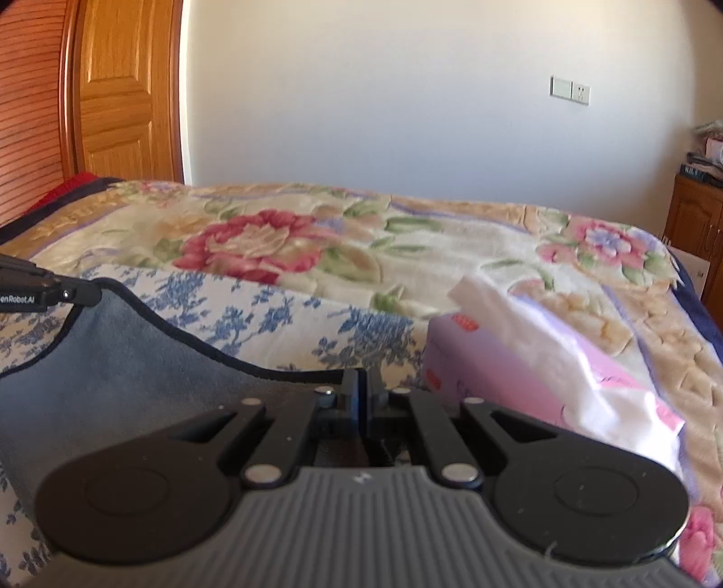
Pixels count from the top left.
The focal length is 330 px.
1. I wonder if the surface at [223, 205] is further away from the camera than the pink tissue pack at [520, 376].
Yep.
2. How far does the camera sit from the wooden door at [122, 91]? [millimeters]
The depth is 1045 millimeters.
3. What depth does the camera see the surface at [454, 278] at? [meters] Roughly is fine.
Looks like 0.39 meters.
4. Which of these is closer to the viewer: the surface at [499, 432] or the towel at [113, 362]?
It looks like the surface at [499, 432] is nearer.
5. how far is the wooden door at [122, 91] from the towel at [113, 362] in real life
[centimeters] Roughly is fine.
I get 165 centimeters.
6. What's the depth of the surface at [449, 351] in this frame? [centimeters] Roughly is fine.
18 centimeters, roughly.
